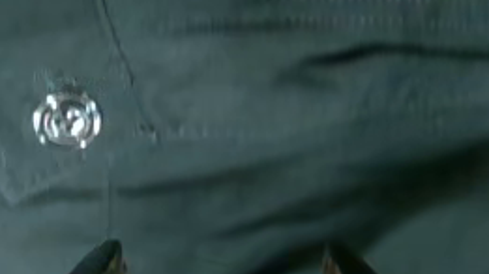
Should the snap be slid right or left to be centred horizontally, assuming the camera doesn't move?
right
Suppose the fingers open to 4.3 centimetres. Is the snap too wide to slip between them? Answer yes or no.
no
